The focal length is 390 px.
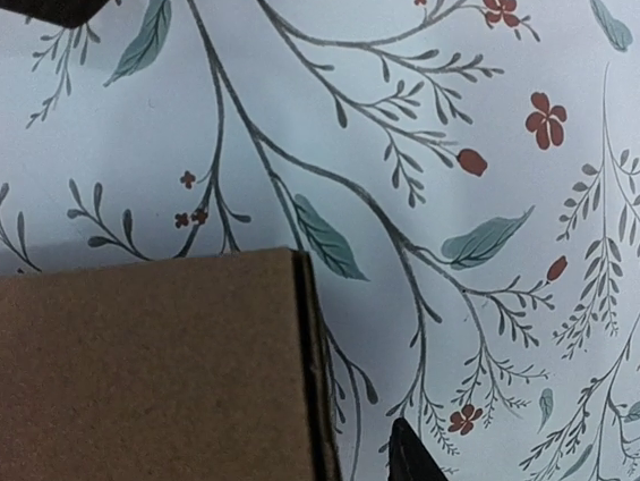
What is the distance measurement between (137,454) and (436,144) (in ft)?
0.32

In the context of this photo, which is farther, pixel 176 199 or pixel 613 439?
pixel 613 439

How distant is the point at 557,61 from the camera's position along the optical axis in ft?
0.30

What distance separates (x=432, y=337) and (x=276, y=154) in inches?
2.74

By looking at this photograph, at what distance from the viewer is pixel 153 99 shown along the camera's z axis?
0.281 ft

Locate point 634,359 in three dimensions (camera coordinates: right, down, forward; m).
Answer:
(0.143, 0.055, 0.130)

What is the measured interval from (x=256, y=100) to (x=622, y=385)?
0.19 metres

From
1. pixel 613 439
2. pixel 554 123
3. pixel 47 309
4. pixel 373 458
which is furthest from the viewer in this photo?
pixel 613 439

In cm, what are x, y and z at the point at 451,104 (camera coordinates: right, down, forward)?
(3.4, -3.6, 9.4)

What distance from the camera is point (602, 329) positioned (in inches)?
4.76

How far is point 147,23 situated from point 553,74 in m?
0.11

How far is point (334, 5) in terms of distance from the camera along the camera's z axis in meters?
0.08

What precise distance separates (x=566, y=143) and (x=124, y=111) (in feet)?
0.41

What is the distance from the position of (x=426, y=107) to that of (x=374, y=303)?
0.180 ft

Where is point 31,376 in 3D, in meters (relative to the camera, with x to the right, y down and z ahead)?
(-0.060, 0.028, 0.061)

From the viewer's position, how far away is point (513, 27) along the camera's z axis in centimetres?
8.9

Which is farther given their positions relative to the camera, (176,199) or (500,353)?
(500,353)

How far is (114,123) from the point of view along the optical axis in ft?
0.28

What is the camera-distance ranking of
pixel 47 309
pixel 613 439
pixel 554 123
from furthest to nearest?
pixel 613 439, pixel 554 123, pixel 47 309

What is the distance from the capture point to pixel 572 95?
0.314 ft

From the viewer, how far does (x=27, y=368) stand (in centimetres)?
6.2

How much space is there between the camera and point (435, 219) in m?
0.10

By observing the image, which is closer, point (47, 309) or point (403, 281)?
point (47, 309)
